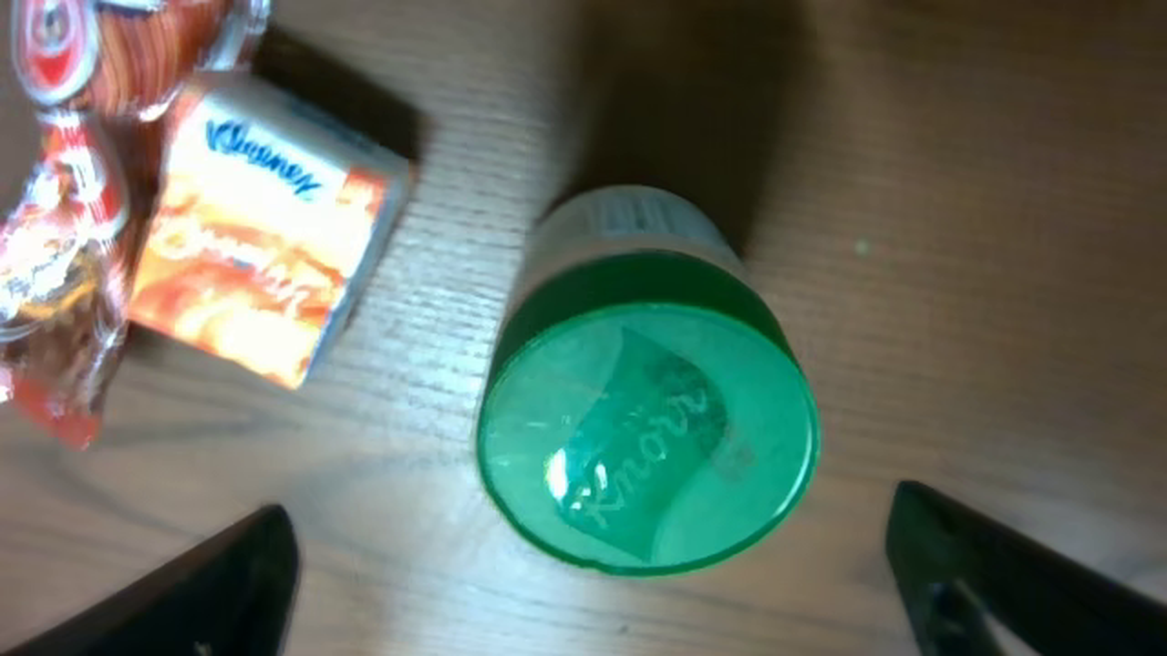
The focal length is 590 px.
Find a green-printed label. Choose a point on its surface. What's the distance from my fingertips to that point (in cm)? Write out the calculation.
Where the fingertips would meet: pixel (576, 542), depth ≈ 9.5 cm
Green-printed label: pixel (646, 440), depth ≈ 9.6 cm
Ahead = object depth - fingertip depth = 9.6 - 9.5 = 0.1 cm
Right of the fingertips ≈ 1.1 cm
Down from the fingertips ≈ -1.6 cm
Straight-line distance = √(ahead² + right² + down²) = √(0.1² + 1.1² + (-1.6)²) = 1.9 cm
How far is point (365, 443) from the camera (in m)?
0.222
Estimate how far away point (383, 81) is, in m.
0.162
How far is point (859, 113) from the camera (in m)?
0.165
